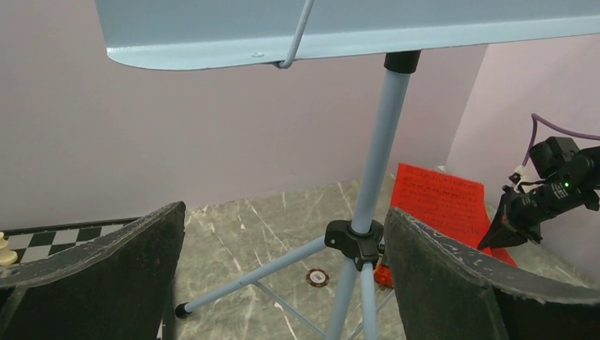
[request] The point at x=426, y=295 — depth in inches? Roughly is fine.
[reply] About 4 inches from the camera.
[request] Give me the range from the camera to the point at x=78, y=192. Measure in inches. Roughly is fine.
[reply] About 25 inches.
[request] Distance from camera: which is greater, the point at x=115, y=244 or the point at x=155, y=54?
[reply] The point at x=155, y=54, I'd say.
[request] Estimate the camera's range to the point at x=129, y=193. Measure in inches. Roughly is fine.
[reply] The camera is 27 inches from the point at x=129, y=193.
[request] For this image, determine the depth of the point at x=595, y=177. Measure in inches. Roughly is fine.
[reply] The camera is 20 inches from the point at x=595, y=177.
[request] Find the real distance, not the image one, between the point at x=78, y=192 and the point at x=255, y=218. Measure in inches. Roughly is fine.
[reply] 13 inches or so.
